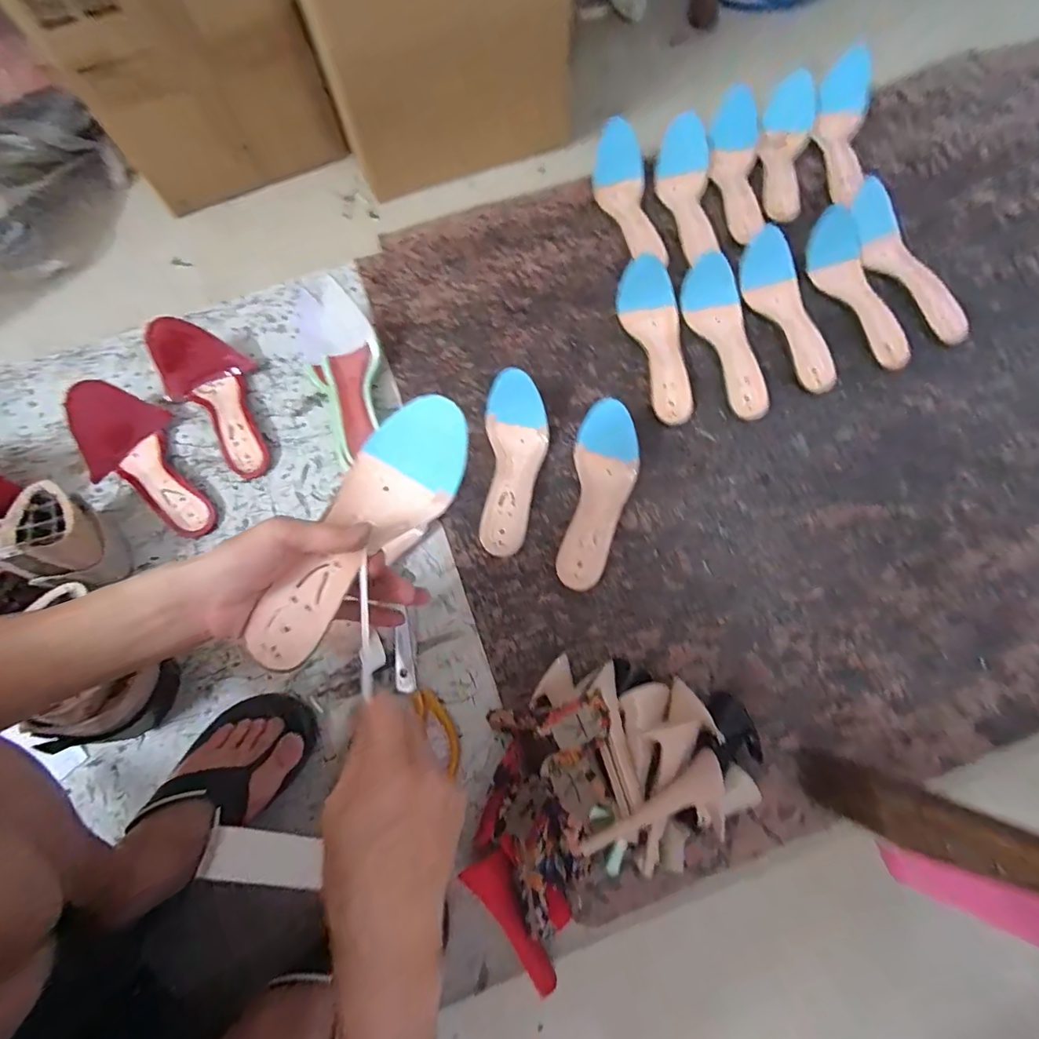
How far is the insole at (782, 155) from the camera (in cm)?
74.4
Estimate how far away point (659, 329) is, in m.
0.609
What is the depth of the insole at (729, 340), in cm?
61.9
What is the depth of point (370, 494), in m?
0.325
